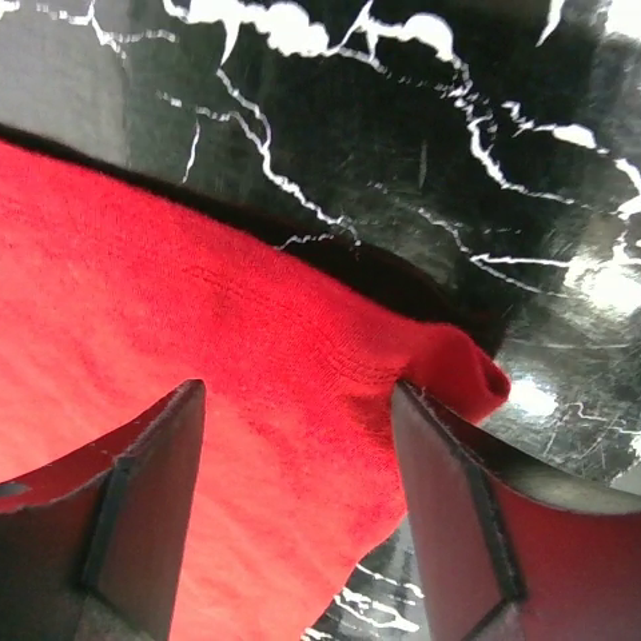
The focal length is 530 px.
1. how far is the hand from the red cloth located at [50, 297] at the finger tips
9.1cm, roughly.
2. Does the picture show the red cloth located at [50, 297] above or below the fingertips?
In the picture, the red cloth located at [50, 297] is above the fingertips.
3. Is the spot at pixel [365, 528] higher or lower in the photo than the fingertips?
The spot at pixel [365, 528] is lower in the photo.
